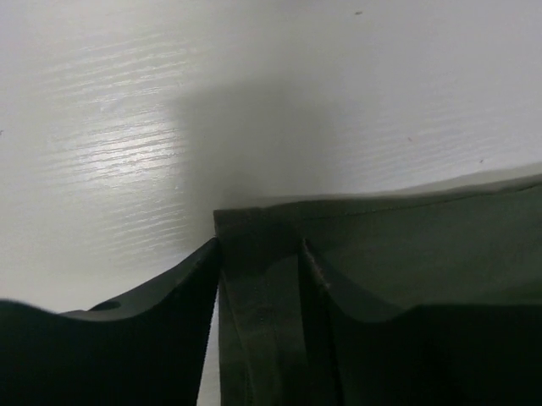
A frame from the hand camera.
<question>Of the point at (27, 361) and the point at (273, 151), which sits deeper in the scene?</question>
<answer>the point at (273, 151)</answer>
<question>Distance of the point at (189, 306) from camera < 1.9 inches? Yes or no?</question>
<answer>no</answer>
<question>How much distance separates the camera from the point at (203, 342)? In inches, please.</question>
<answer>around 4.3 inches</answer>
